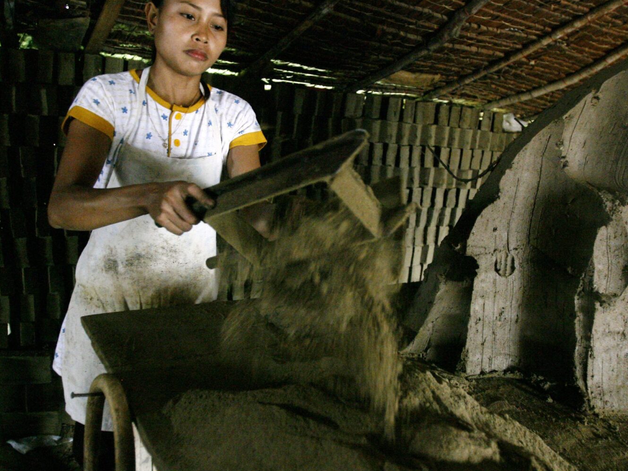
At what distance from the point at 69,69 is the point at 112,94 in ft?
4.29

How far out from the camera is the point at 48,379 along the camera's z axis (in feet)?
9.90

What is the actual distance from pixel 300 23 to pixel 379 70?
3.07 ft

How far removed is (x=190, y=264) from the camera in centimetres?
196

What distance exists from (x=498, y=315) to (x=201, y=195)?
107 cm

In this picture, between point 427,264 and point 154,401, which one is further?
point 427,264

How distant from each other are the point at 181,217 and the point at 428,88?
3361 millimetres

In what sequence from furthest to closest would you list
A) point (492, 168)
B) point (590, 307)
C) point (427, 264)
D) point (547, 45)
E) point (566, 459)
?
point (427, 264) > point (547, 45) > point (492, 168) > point (590, 307) > point (566, 459)

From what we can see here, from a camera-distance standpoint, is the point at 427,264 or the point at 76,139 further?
the point at 427,264

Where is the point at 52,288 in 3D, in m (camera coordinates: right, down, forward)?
(-1.60, 0.32, 2.96)

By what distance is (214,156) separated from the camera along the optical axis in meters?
1.93

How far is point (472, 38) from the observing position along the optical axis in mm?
3173

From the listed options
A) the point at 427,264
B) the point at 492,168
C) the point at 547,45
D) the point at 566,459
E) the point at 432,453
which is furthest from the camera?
the point at 427,264

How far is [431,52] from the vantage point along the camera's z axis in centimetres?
333

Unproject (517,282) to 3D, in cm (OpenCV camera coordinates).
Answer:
(71, 16, 161)

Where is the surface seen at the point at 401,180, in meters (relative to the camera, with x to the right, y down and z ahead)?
(0.26, -0.16, 1.38)

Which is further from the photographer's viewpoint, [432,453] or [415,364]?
[415,364]

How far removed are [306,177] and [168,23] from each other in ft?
3.23

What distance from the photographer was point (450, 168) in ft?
14.4

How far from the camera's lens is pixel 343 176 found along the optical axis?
1.05 meters

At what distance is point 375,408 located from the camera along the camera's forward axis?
1.14 metres

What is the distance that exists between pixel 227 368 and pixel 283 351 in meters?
0.18

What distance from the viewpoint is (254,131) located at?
2.08 metres
